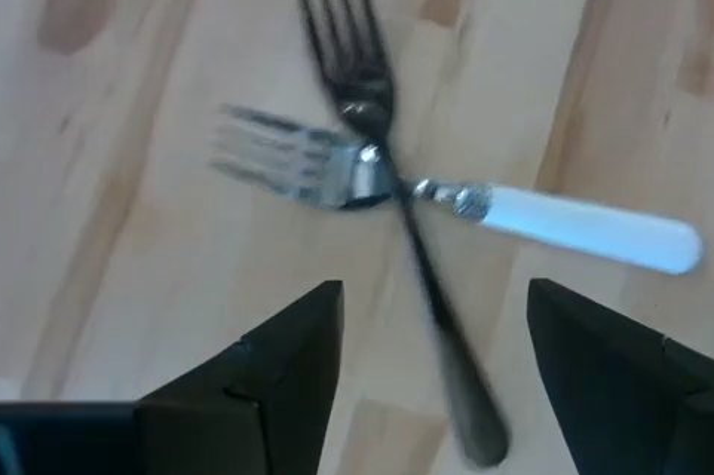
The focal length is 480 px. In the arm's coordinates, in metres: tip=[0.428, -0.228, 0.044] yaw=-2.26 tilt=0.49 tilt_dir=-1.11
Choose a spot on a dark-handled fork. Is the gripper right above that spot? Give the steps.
Dark-handled fork: at (416, 245)
Going straight down, the gripper lands at: (394, 291)
Error right in the picture ≈ 0.006 m
Error up in the picture ≈ 0.016 m
Picture right, in the arm's axes = (cos(yaw), sin(yaw)) = (cos(-2.26), sin(-2.26)) = (-0.636, -0.772)
Picture up, in the arm's axes = (-sin(yaw), cos(yaw)) = (0.772, -0.636)
Move = error right · picture right + error up · picture up = 0.006 · (-0.636, -0.772) + 0.016 · (0.772, -0.636) = (0.009, -0.015) m
Target = tip + move = (0.428, -0.228) + (0.009, -0.015) = (0.437, -0.243) m
Length of the move = √(0.009² + (-0.015)²) = 0.017 m
Lined up (within 0.02 m)? 0.017 < 0.02, so yes
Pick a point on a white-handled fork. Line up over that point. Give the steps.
White-handled fork: at (570, 226)
Going straight down, the gripper lands at: (394, 291)
Error right in the picture ≈ 0.063 m
Error up in the picture ≈ 0.022 m
Picture right, in the arm's axes = (cos(yaw), sin(yaw)) = (cos(-2.26), sin(-2.26)) = (-0.636, -0.772)
Picture up, in the arm's axes = (-sin(yaw), cos(yaw)) = (0.772, -0.636)
Move = error right · picture right + error up · picture up = 0.063 · (-0.636, -0.772) + 0.022 · (0.772, -0.636) = (-0.023, -0.063) m
Target = tip + move = (0.428, -0.228) + (-0.023, -0.063) = (0.405, -0.291) m
Length of the move = √((-0.023)² + (-0.063)²) = 0.067 m
Lined up to begin with (within 0.02 m)? 0.067 ≥ 0.02, so no
